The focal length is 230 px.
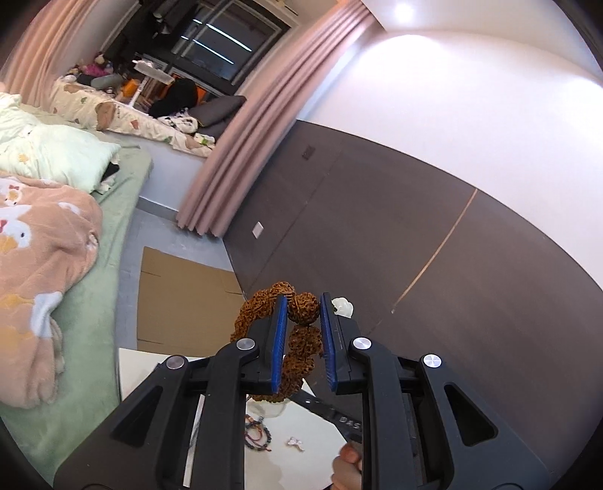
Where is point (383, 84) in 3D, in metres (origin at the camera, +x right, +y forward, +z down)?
(0.522, 1.163, -1.002)

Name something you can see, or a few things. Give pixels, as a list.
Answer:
- cream tabletop (302, 464)

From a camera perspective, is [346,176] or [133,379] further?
[346,176]

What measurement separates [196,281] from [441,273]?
1.28 m

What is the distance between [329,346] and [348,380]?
0.02 metres

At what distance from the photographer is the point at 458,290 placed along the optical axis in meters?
0.64

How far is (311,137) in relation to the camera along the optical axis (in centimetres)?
148.8

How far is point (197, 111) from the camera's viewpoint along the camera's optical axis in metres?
1.64

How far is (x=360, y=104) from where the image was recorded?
1259 millimetres

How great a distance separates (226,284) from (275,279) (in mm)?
397

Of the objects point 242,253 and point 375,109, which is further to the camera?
point 242,253

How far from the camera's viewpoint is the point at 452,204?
731mm

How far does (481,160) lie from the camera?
2.194 ft

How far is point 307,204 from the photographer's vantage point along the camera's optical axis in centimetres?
130.7

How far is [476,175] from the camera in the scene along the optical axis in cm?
67.9

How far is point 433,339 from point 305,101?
1.71 m

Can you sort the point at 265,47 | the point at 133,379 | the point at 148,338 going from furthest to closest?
1. the point at 265,47
2. the point at 148,338
3. the point at 133,379

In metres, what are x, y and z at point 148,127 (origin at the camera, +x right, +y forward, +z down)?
(-1.056, 1.201, -0.789)
